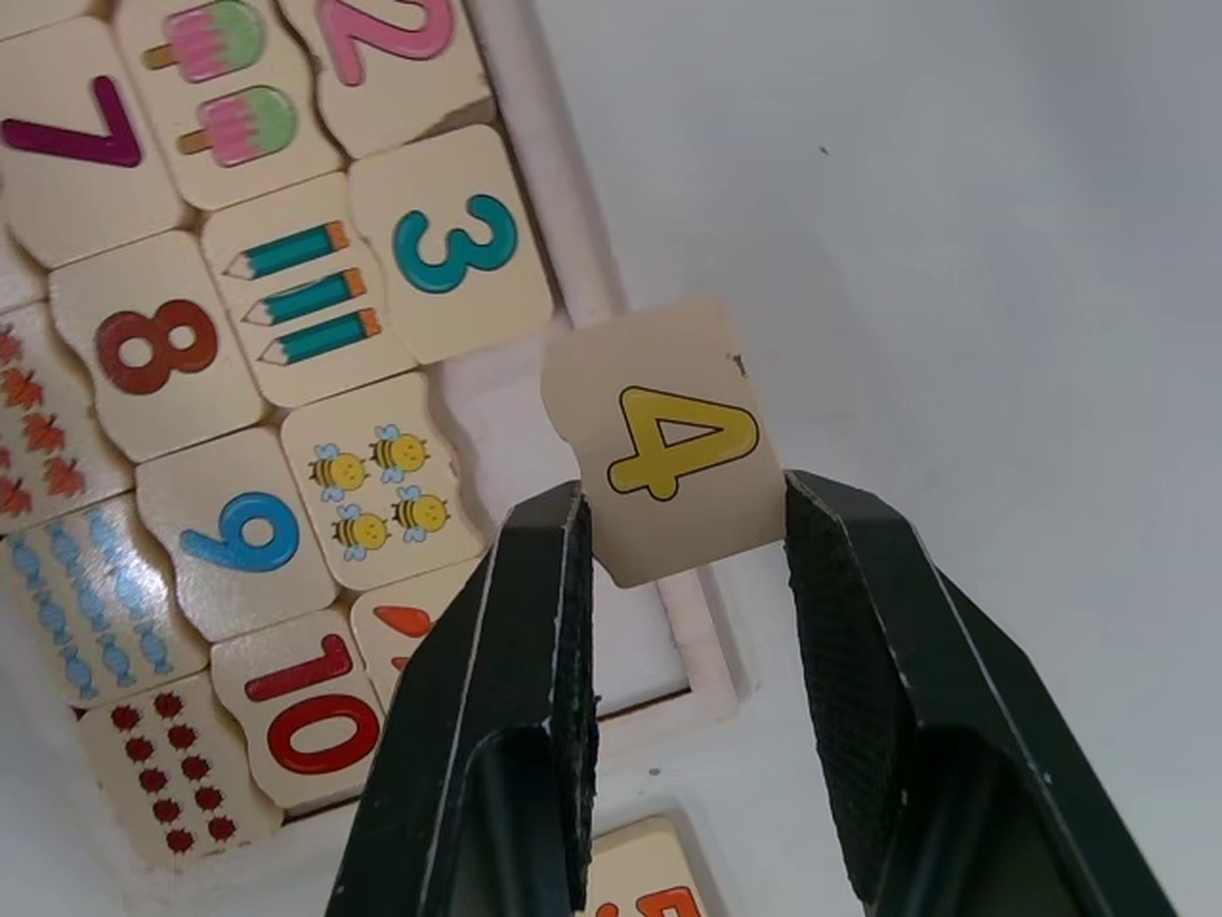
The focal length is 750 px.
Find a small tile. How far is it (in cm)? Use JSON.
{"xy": [371, 459], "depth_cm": 13.5}
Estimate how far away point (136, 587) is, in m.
0.137
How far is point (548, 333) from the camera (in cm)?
13.5
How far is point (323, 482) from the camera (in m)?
0.135
